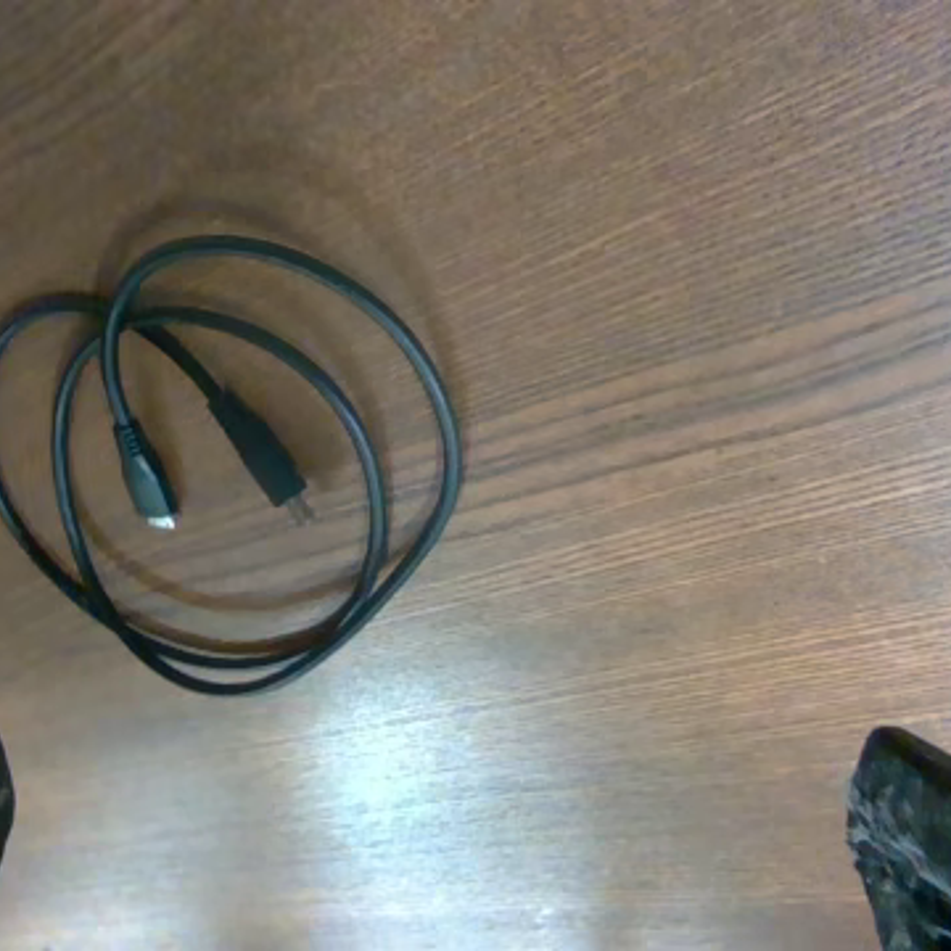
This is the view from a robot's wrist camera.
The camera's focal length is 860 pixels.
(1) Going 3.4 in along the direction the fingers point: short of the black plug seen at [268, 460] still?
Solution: yes
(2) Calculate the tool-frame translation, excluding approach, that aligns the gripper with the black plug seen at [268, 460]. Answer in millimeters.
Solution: Move the gripper 55 mm left and 44 mm down.
